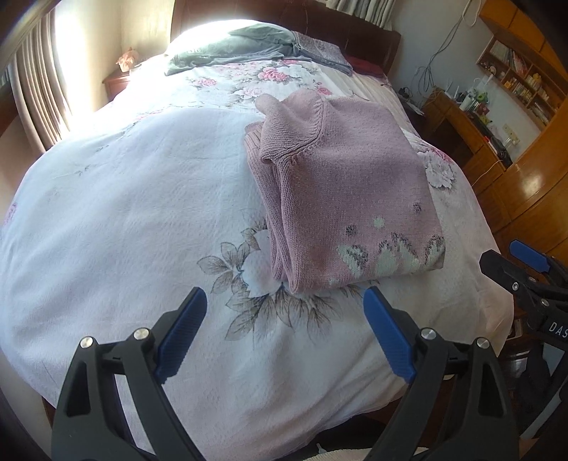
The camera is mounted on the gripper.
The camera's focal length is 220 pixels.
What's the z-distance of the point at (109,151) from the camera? about 31.5 cm
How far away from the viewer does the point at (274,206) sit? about 22.4 cm
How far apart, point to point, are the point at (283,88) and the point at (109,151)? about 73.5 cm
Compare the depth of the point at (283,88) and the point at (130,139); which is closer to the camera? the point at (130,139)
